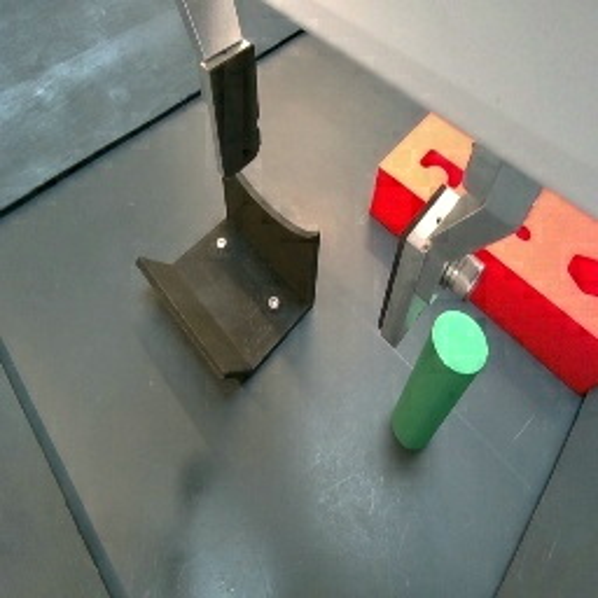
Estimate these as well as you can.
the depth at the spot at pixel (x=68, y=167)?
41 centimeters
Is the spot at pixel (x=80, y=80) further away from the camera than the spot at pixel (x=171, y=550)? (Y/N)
Y
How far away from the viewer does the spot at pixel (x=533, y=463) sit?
28 centimeters
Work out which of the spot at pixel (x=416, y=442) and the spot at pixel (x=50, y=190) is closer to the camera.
The spot at pixel (x=416, y=442)
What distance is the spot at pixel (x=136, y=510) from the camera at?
26 centimeters
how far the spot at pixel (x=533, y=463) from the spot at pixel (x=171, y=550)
28 centimeters
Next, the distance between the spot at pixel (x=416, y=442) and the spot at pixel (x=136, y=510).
21 centimeters
